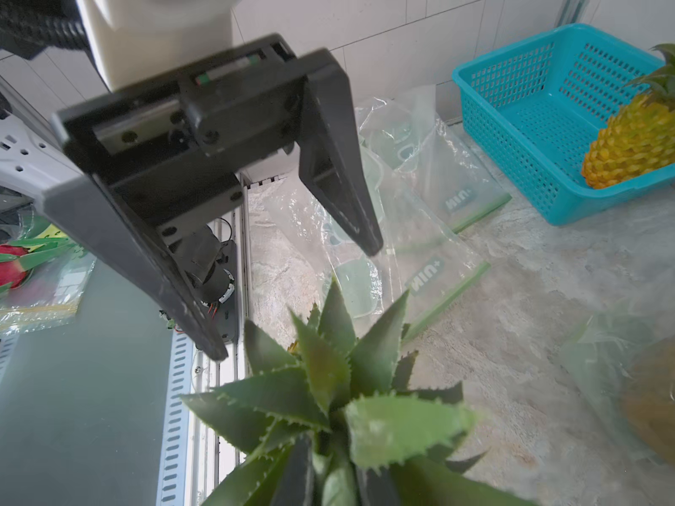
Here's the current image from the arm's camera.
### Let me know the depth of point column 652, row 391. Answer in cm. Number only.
27

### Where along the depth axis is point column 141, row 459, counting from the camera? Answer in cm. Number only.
39

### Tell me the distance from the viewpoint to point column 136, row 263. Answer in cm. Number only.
11

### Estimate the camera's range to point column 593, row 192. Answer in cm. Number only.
37

